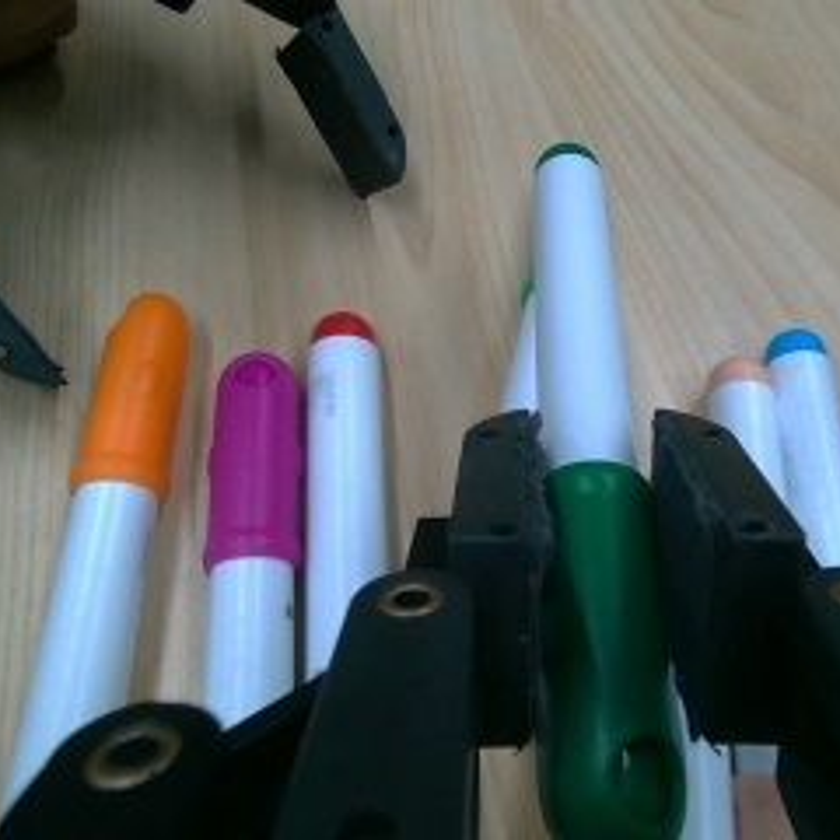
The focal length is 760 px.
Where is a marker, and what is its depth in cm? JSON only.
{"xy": [120, 467], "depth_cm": 14.0}
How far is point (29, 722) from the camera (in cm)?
12.0
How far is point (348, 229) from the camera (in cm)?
19.7
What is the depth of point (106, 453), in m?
0.141
